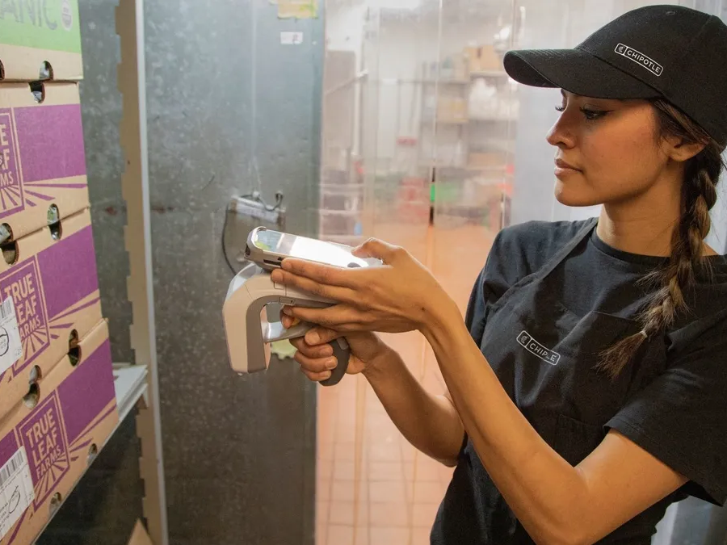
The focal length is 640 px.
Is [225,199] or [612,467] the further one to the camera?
[225,199]

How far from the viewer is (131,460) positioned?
1.54 meters

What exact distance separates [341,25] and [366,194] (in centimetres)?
41

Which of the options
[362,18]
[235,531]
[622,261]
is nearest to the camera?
[622,261]

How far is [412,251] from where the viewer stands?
5.52ft

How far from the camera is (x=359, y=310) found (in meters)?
0.80

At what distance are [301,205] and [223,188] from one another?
0.66 ft

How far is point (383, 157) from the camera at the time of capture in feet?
5.34

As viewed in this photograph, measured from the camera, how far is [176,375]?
171 centimetres

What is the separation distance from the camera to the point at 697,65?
2.65 feet

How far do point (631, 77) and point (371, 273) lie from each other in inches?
16.2

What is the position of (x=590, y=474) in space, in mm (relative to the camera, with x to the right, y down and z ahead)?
(262, 234, 748)

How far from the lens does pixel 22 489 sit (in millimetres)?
821

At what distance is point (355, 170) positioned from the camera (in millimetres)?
1627

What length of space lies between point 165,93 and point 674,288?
1213mm

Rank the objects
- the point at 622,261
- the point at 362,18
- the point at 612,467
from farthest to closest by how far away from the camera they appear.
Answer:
the point at 362,18 > the point at 622,261 > the point at 612,467

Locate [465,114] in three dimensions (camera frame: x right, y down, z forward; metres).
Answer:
(0.25, -0.39, 1.60)

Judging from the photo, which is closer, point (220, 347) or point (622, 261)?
point (622, 261)

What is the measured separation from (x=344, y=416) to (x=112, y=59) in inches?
42.3

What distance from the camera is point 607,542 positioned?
0.88m

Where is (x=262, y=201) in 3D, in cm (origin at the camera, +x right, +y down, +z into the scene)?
(-25, -18, 160)

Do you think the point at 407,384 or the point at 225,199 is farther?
the point at 225,199

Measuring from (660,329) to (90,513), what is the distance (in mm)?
1321
